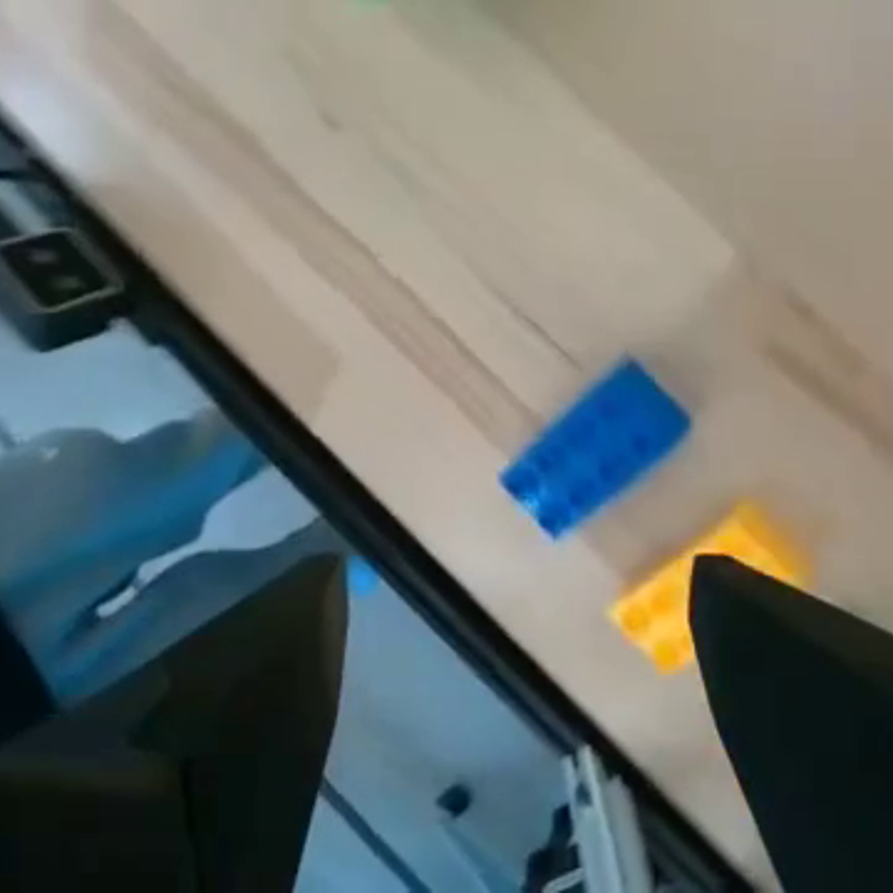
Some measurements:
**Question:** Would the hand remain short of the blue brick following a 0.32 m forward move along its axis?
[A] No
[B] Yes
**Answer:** [A] No

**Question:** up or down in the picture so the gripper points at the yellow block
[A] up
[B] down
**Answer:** [B] down

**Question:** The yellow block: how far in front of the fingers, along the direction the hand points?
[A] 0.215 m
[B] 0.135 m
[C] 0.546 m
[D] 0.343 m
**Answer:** [B] 0.135 m

